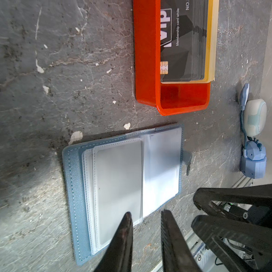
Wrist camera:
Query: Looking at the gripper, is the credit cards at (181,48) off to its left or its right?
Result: For the credit cards at (181,48), it's right.
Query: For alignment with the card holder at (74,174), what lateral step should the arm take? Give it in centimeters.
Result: Best guess: 5.8 cm left.
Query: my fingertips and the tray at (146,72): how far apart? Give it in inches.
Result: Close to 4.3 in.
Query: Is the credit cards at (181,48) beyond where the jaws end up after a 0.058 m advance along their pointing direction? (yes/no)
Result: Yes
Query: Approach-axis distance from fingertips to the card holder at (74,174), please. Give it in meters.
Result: Around 0.037 m to go.
